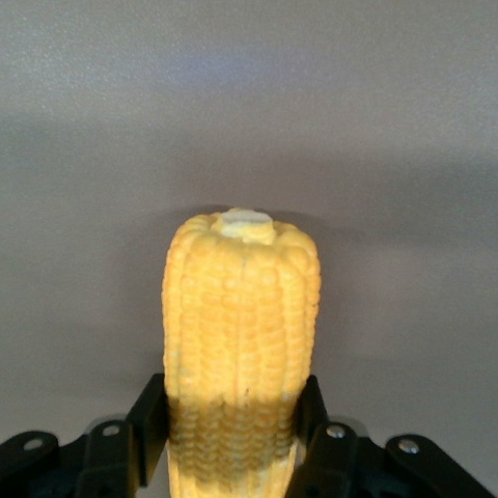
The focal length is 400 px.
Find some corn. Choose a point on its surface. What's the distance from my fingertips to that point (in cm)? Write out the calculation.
Where the fingertips would meet: at (236, 396), depth ≈ 16.4 cm
Corn: at (241, 289), depth ≈ 11.2 cm
Forward = object depth - fingertip depth = 11.2 - 16.4 = -5.2 cm
Right of the fingertips ≈ 0.5 cm
Down from the fingertips ≈ -4.9 cm
Total distance = √(forward² + right² + down²) = √((-5.2)² + 0.5² + (-4.9)²) = 7.2 cm
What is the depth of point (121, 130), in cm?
14.3
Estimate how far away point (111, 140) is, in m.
0.145
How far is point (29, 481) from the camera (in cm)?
9.8
